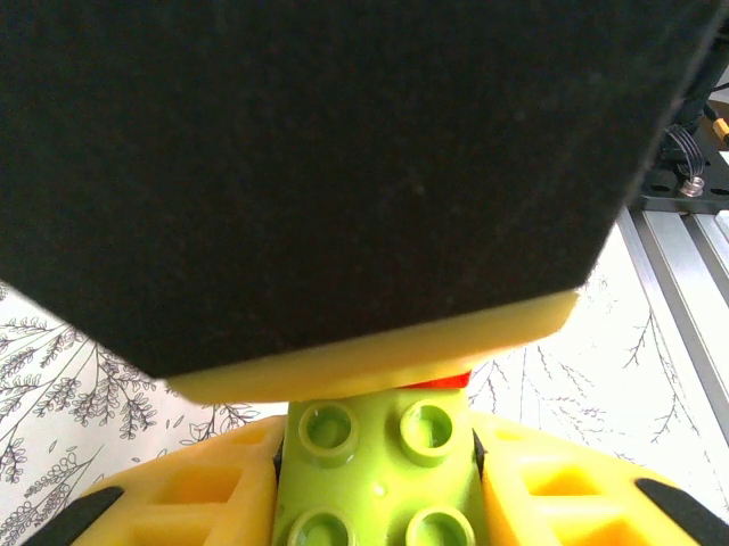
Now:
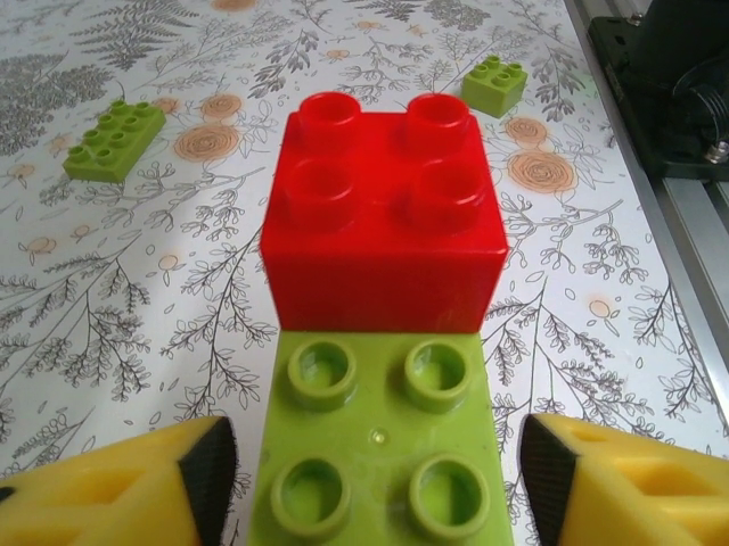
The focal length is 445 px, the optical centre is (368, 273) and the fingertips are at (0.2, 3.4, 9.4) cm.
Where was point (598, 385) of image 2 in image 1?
[584, 414]
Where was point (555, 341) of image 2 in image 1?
[542, 372]
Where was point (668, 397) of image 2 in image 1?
[651, 425]
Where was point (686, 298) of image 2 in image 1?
[665, 326]
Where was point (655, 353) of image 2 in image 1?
[637, 380]
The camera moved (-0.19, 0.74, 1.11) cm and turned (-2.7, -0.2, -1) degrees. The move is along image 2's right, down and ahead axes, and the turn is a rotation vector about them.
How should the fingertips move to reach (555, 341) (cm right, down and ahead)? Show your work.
In image 1: (542, 372)
Lens distortion: small
Corrected for the turn = (542, 372) rotated by (2.7, 0.2, 1) degrees = (541, 353)
Shift in x = 541 - 555 = -14 px
Pixels from centre = 541 - 368 = 173 px
Depth = (focal length · move right - pixels from centre · move ahead) / shift = (445 · (-0.19) - 173 · 1.11) / (-14) = (-84.55 - 192.03) / (-14) = -276.58 / (-14) = 19.8 cm
Right of the camera = (x - centre x) · depth / focal length = (555 - 368) · 19.8 / 445 = 8.3 cm
Down from the camera = (y - centre y) · depth / focal length = (341 - 273) · 19.8 / 445 = 3.0 cm
Offset = (right, down, depth) - fingertips = (8.3, 3.0, 19.8) - (0.2, 3.4, 9.4) = (8.1, -0.4, 10.4) cm
If I closed now, would that point be between the fingertips? no
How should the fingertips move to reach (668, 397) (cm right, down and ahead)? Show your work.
In image 1: (651, 425)
Lens distortion: small
Corrected for the turn = (651, 425) rotated by (2.7, 0.2, 1) degrees = (646, 407)
Shift in x = 646 - 668 = -22 px
Pixels from centre = 646 - 368 = 278 px
Depth = (focal length · move right - pixels from centre · move ahead) / shift = (445 · (-0.19) - 278 · 1.11) / (-22) = (-84.55 - 308.58) / (-22) = -393.13 / (-22) = 17.9 cm
Right of the camera ≈ 12.2 cm
Down from the camera ≈ 5.1 cm
Offset = (right, down, depth) - fingertips = (12.2, 5.1, 17.9) - (0.2, 3.4, 9.4) = (12.0, 1.7, 8.5) cm
If I closed now, would that point be between the fingertips? no
